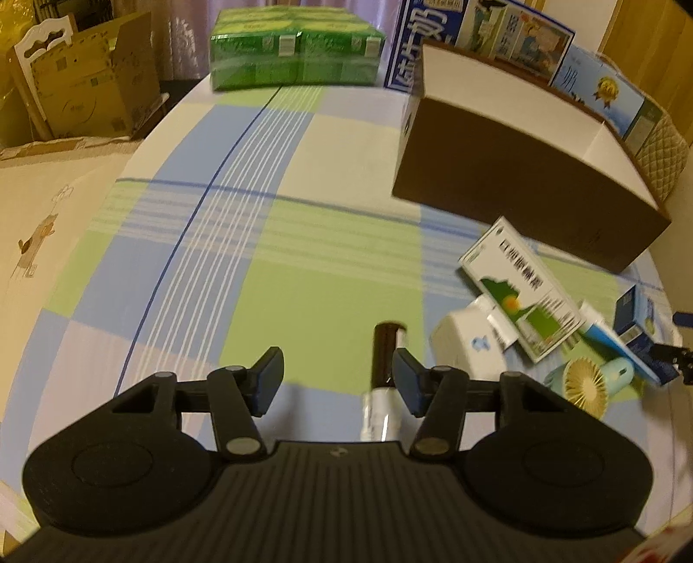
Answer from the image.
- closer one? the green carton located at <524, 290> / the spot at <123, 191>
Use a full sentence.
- The nearer to the camera, of the green carton located at <524, 290> and the spot at <123, 191>, is the green carton located at <524, 290>.
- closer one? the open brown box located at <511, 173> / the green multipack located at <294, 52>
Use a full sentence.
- The nearer to the camera, of the open brown box located at <511, 173> and the green multipack located at <294, 52>, is the open brown box.
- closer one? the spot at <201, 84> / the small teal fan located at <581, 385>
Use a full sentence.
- The nearer to the camera, of the spot at <201, 84> and the small teal fan located at <581, 385>, is the small teal fan located at <581, 385>.
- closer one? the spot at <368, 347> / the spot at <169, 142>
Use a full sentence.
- The nearer to the camera, of the spot at <368, 347> and the spot at <169, 142>, is the spot at <368, 347>.
